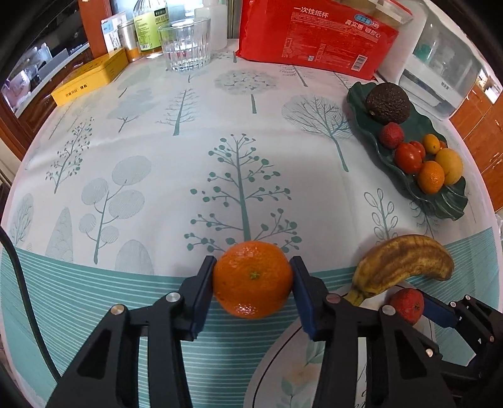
**Question:** Tell me if the orange at <254, 275> would slide into a 0.024 meters opening without touching the sides. Return a boolean.
**Answer:** False

